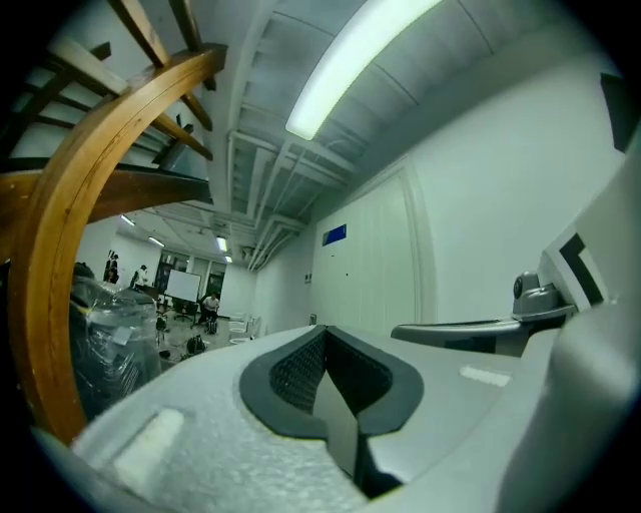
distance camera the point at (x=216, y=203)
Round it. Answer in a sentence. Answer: It's 169cm away.
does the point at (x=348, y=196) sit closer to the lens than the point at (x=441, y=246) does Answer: no
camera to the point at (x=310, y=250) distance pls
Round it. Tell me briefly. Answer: Depth: 171cm.
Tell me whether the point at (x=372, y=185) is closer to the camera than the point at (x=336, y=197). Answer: yes
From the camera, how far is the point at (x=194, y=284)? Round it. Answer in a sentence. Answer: I'd estimate 338cm.
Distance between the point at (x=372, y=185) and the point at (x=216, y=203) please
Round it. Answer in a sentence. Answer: That's roughly 187cm.
